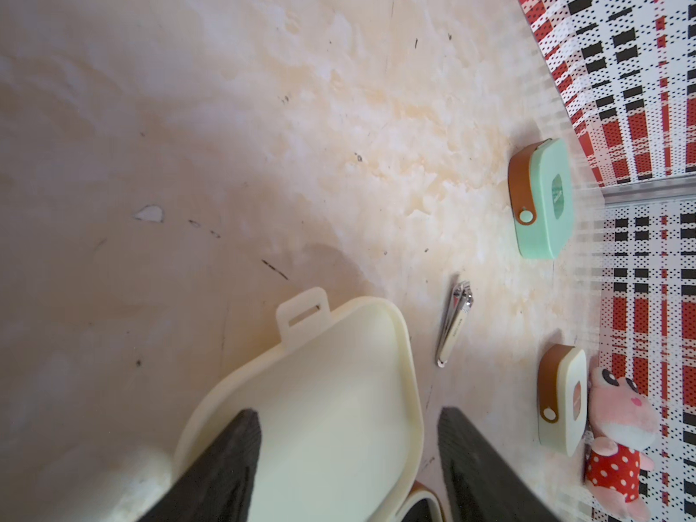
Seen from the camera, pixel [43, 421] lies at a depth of 78 mm.
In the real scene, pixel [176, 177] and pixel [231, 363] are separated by 65 mm, point to point.
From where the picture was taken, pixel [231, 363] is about 110 mm away.
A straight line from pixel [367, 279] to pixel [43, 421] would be 126 mm long.
